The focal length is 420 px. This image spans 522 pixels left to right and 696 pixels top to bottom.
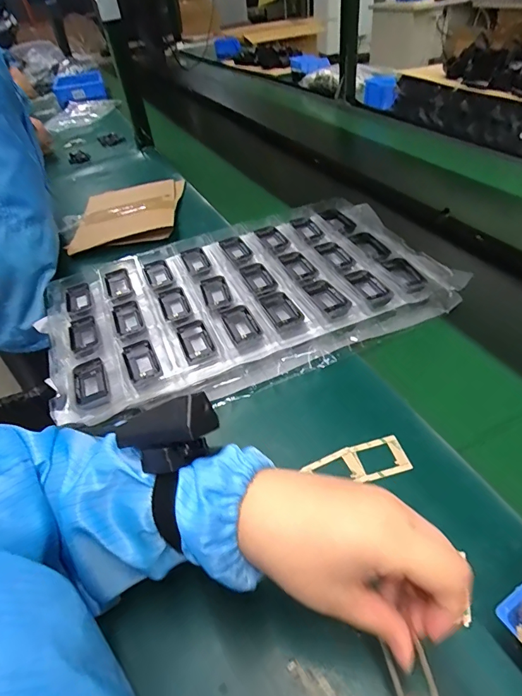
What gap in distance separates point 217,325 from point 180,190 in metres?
0.51

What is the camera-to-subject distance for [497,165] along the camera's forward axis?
96.9 centimetres

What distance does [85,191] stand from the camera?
1076mm

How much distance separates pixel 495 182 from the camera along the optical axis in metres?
0.98

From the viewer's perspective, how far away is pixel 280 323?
0.51 metres

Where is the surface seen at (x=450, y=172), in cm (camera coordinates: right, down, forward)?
(48.6, -45.2, 107.4)

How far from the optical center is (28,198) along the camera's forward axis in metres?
0.66

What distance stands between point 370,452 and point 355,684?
18.6 centimetres

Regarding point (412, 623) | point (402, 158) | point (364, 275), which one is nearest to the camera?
point (412, 623)

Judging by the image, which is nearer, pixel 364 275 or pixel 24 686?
pixel 24 686

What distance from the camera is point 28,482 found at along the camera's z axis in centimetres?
28.5

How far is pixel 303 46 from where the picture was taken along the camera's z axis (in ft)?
7.15

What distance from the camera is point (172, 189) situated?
0.91m

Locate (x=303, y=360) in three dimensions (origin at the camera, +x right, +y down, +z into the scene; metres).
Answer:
(0.052, 0.016, 0.507)

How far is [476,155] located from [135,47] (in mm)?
1797

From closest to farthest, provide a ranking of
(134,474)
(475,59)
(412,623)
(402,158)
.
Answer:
(412,623) → (134,474) → (475,59) → (402,158)

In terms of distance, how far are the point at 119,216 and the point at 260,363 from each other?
54.0 centimetres

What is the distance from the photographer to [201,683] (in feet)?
0.98

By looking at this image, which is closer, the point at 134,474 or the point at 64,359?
the point at 134,474

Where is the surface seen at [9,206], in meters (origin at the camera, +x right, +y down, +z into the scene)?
(-0.374, -0.210, 0.622)

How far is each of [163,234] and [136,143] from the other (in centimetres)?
46.4

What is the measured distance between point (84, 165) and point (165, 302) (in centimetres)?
77.7

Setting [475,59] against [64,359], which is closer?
[64,359]
